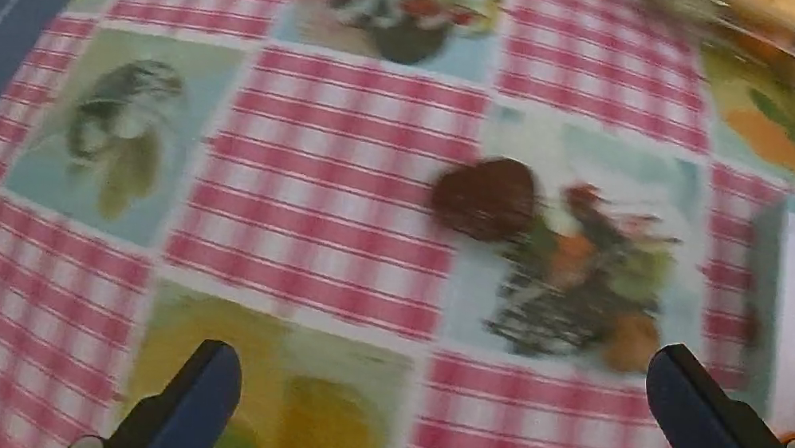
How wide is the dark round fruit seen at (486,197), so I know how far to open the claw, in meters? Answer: 0.044
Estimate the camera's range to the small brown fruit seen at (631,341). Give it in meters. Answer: 0.197
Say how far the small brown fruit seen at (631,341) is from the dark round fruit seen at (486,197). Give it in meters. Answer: 0.091
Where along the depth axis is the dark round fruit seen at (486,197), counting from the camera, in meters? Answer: 0.192
